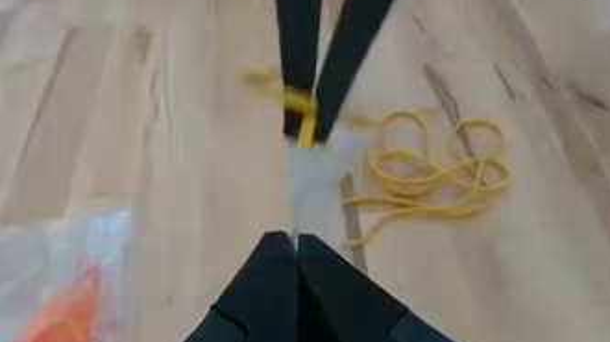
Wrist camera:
Q1. Looking at this photo, what's the depth of point 479,84?
Options: 39.7 centimetres | 58.4 centimetres
A1. 39.7 centimetres

Q2. Which object lies further away from the lens, point 418,171 or point 313,2?
Options: point 313,2 | point 418,171
A2. point 418,171

Q3. How much distance separates the camera from point 459,239?
Options: 31.9 centimetres | 16.3 centimetres
A3. 31.9 centimetres

